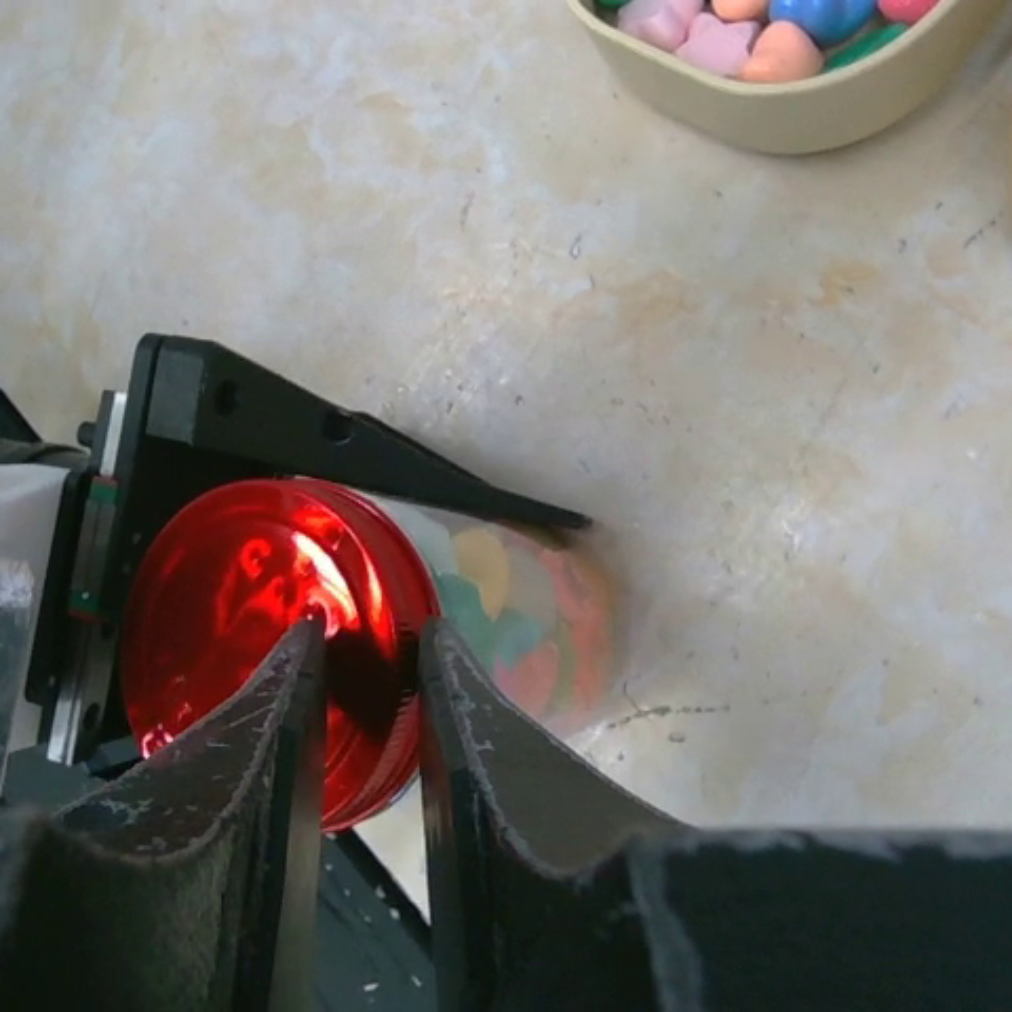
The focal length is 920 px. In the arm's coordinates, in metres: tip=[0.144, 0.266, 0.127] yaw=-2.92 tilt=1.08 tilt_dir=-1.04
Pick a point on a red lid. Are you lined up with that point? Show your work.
Red lid: pixel (277, 553)
Going straight down, the gripper lands at: (374, 638)
Error right in the image ≈ -0.017 m
Error up in the image ≈ 0.014 m
Image right, in the arm's axes = (cos(yaw), sin(yaw)) = (cos(-2.92), sin(-2.92)) = (-0.976, -0.220)
Image up, in the arm's axes = (-sin(yaw), cos(yaw)) = (0.220, -0.976)
Move = error right × image right + error up × image up = -0.017 × (-0.976, -0.220) + 0.014 × (0.220, -0.976) = (0.020, -0.010) m
Target = tip + move = (0.144, 0.266) + (0.020, -0.010) = (0.164, 0.256) m
Distance to move = √(0.020² + (-0.010)²) = 0.022 m
Lined up (within 0.02 m)? 0.022 ≥ 0.02, so no
